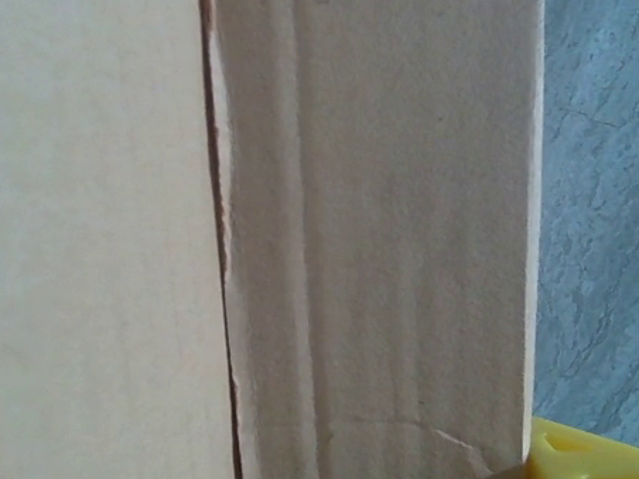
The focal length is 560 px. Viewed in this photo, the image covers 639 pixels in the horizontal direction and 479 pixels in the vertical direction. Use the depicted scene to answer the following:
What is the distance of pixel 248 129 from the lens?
0.195 ft

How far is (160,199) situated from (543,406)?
6.68 inches

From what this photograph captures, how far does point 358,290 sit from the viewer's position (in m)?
0.06

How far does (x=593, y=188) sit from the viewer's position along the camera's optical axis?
171mm

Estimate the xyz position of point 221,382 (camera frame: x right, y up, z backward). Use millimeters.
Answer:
(-11, -16, -62)

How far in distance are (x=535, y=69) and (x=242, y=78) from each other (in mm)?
32

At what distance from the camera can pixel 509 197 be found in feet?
0.20

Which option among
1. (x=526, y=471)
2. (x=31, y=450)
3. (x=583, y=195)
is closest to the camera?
(x=31, y=450)

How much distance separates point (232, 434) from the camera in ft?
0.21

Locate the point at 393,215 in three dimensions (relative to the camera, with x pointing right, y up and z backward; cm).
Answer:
(0.8, 0.3, -6.1)

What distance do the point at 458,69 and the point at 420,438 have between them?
4.3 centimetres

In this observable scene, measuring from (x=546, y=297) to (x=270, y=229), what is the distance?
14.2 centimetres

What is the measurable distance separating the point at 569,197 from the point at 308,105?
13.9cm

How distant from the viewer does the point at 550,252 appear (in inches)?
6.85

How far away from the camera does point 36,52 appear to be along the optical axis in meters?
0.04

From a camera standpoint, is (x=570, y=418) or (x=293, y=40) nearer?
(x=293, y=40)

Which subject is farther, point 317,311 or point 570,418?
point 570,418

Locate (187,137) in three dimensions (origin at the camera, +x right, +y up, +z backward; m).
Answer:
(-0.013, 0.010, -0.056)

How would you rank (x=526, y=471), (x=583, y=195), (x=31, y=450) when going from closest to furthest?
(x=31, y=450), (x=526, y=471), (x=583, y=195)

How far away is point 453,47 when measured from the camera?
5.8 cm

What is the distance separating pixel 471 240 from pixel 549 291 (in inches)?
5.11

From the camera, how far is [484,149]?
0.197 feet
